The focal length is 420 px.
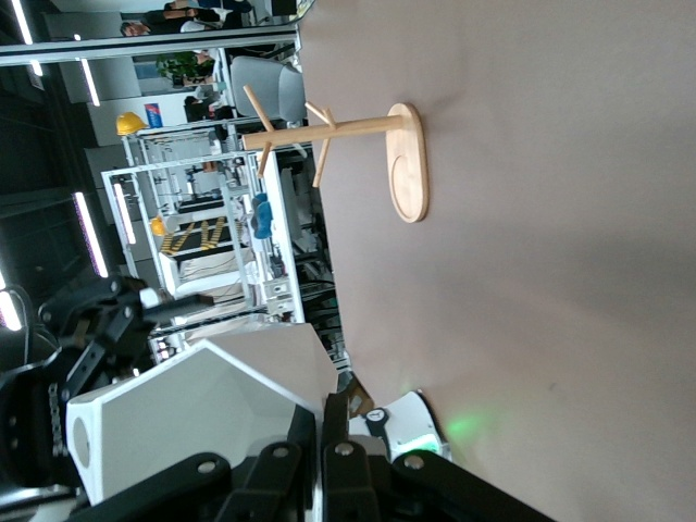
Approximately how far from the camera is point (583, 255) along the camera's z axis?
1.503ft

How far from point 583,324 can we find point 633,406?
0.095 meters

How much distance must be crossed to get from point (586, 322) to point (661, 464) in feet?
0.504

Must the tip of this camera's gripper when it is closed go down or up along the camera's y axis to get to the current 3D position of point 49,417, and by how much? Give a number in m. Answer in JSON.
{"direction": "down", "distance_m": 0.045}

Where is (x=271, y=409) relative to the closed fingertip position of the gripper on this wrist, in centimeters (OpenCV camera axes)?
(-2.7, 1.1, 3.8)

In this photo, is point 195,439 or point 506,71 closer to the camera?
point 195,439

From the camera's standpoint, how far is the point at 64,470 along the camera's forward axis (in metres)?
0.268

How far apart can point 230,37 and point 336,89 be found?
1.313ft

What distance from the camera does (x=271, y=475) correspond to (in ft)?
0.345

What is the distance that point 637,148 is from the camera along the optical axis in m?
0.373

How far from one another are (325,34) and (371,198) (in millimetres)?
467

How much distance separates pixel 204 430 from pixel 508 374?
1.860 ft

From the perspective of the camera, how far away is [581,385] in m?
0.506

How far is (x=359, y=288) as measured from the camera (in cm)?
136.9

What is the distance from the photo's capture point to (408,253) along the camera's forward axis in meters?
0.923

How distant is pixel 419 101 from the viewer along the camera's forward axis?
72.8cm

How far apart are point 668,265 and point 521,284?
0.210 metres

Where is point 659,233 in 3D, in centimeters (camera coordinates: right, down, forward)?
(27.5, -2.6, 37.1)

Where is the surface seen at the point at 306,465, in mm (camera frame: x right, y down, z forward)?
(-13, 60, 123)

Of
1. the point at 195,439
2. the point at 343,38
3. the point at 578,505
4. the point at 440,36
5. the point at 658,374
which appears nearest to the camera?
the point at 195,439

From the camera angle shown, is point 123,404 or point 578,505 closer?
point 123,404

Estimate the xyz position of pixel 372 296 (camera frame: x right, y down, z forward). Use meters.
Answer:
(0.064, 0.099, 1.242)

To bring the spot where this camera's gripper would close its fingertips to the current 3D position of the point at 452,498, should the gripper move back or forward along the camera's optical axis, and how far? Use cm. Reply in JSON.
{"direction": "back", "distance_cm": 7.0}

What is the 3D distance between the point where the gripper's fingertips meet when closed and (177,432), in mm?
65

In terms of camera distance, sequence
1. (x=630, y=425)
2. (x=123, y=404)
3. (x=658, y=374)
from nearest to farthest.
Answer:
(x=123, y=404)
(x=658, y=374)
(x=630, y=425)

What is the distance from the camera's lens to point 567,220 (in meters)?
0.470

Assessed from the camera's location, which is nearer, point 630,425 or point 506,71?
point 630,425
